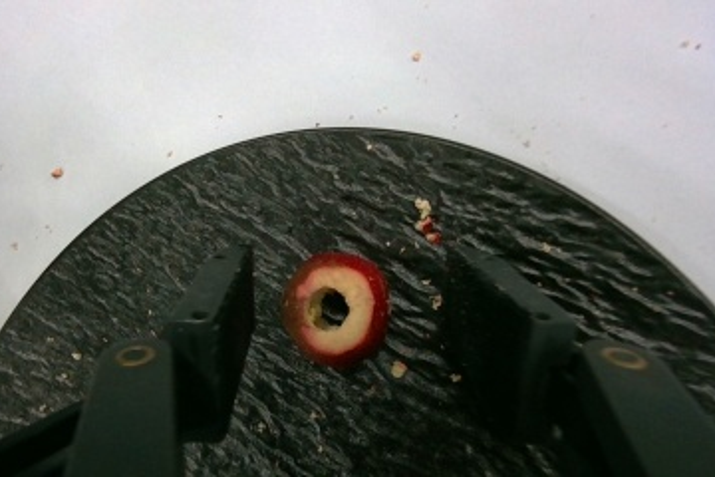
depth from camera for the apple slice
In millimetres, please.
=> 110 millimetres, roughly.
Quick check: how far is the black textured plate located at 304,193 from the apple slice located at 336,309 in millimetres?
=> About 36 millimetres, straight-line.
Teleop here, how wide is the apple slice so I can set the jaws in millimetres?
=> My estimate is 27 millimetres.
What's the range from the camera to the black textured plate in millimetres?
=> 127 millimetres, roughly.
